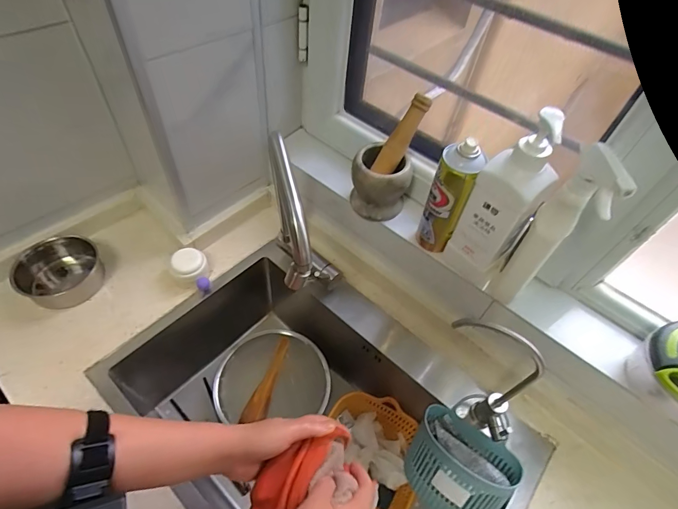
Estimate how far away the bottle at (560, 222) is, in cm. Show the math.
Opposite edges: (621, 161), (490, 293)
Real size ≈ 24.9 cm
Size in the image = √((621 − 490)² + (293 − 161)²) = 186 px
Focal length ≈ 380 px
Depth = focal length × real size / size in the image = 380 × 24.9 / 186 = 50.9 cm
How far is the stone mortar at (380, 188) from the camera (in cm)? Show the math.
Opposite edges: (381, 142), (381, 221)
Real size ≈ 14.4 cm
Size in the image = 221 − 142 = 79 px
Depth = focal length × real size / size in the image = 380 × 14.4 / 79 = 69.3 cm
